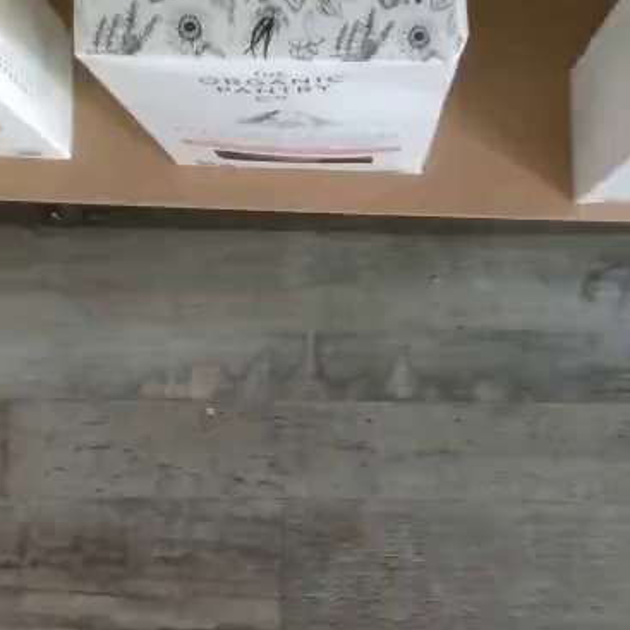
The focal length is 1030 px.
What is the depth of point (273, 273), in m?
0.572
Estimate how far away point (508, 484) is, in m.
0.567
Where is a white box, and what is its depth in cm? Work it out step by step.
Position in the image: (263, 42)
Edges: (76, 45), (464, 45)
Size in the image = 464 − 76 = 388 px
Physical size ≈ 12.0 cm
Depth = focal length × physical size / size in the image = 1030 × 12.0 / 388 = 31.9 cm
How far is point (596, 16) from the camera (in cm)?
50.8
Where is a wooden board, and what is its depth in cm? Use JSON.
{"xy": [500, 165], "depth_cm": 50.8}
